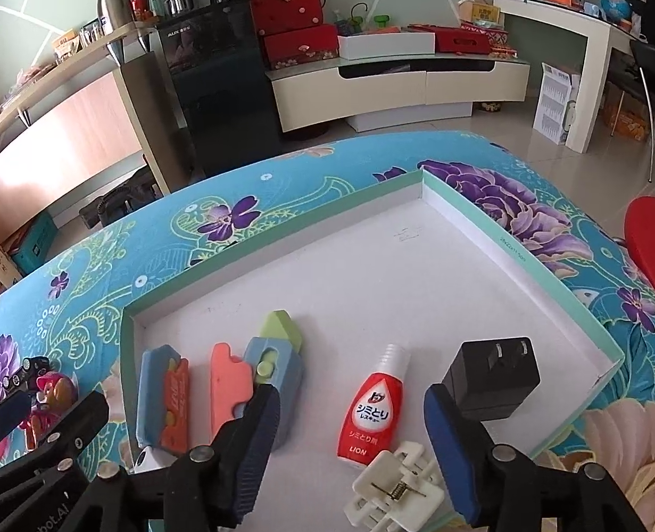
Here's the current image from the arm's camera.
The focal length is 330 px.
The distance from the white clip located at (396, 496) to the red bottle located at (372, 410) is 0.053 m.
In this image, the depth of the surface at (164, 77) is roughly 1.126 m.
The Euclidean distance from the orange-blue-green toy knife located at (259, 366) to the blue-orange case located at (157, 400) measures 0.068 m.
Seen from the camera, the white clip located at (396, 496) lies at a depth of 0.107 m.
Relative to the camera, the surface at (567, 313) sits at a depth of 0.177 m.
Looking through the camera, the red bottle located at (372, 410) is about 0.156 m away.
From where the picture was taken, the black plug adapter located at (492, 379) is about 0.127 m away.
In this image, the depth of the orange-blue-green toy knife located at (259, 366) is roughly 0.187 m.
